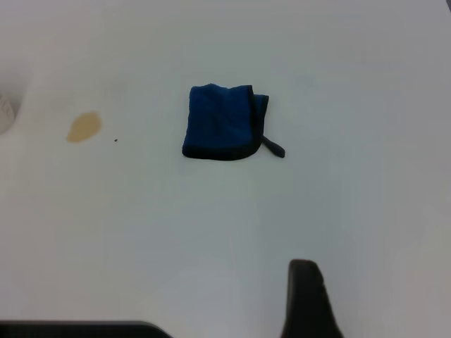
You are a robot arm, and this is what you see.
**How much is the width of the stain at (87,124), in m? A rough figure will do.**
0.05

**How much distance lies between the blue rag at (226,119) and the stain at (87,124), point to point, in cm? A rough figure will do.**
20

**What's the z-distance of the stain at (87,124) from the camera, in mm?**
616

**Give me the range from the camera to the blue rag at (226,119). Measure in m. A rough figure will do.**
0.59

